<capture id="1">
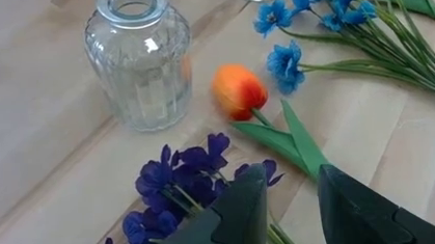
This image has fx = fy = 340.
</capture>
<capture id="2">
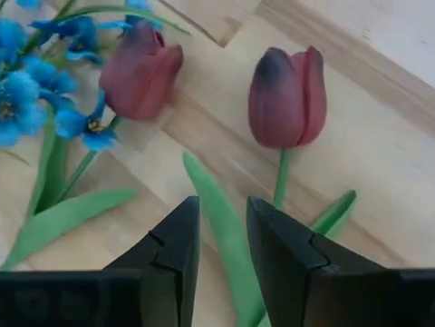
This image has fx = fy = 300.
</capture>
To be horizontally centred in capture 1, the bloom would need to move left.
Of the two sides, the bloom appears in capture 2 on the left.
